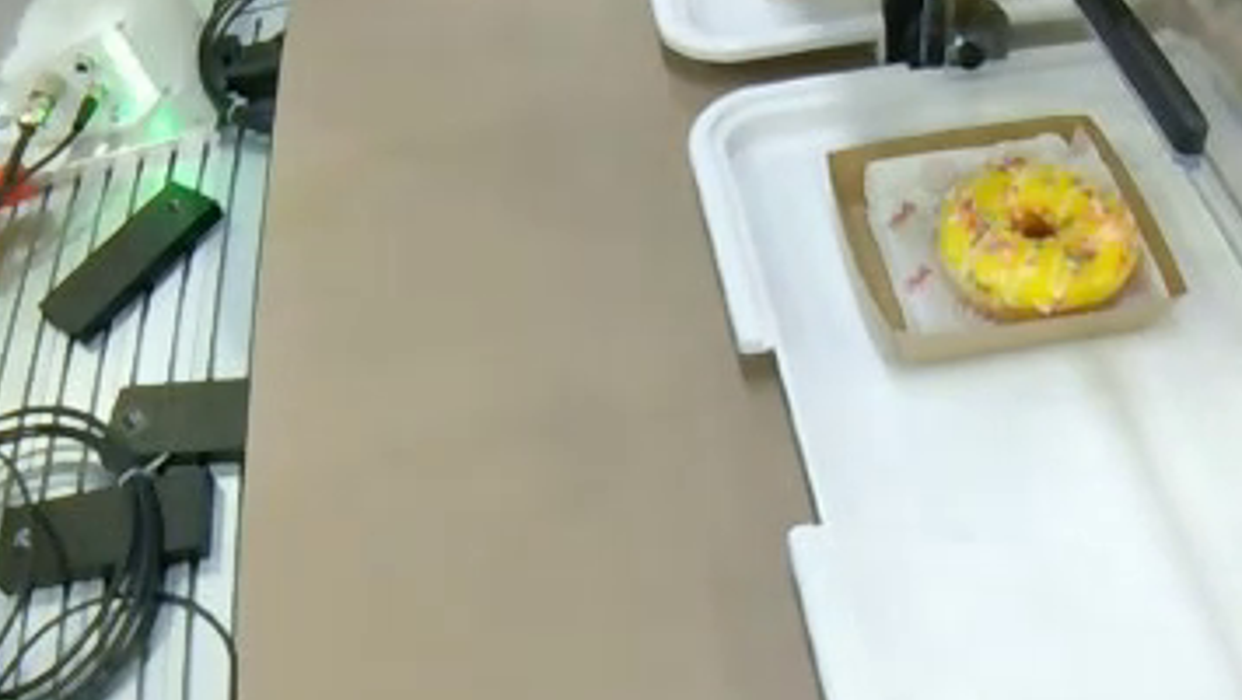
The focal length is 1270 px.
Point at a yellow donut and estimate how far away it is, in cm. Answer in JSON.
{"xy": [1033, 243], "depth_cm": 57.6}
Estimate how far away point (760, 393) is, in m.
0.580
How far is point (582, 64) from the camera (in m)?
0.739
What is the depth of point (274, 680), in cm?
51.6
